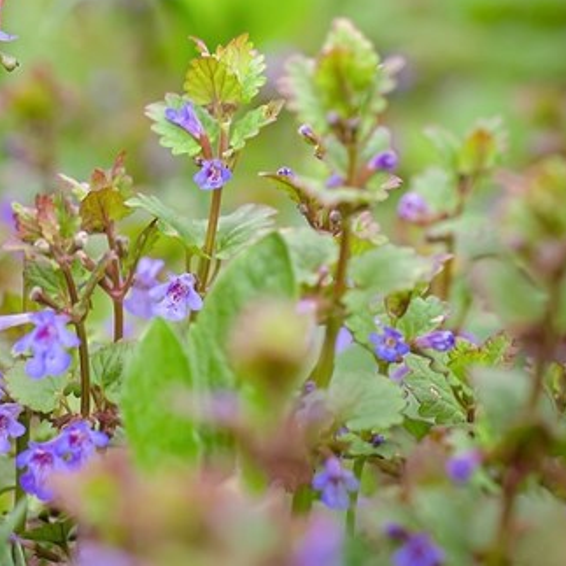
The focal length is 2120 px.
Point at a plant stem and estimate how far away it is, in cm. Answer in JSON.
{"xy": [335, 307], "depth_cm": 31.8}
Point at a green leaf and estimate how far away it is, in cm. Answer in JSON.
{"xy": [232, 300], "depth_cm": 32.8}
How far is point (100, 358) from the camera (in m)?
0.362
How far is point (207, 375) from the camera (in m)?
0.331
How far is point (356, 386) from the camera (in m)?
0.323
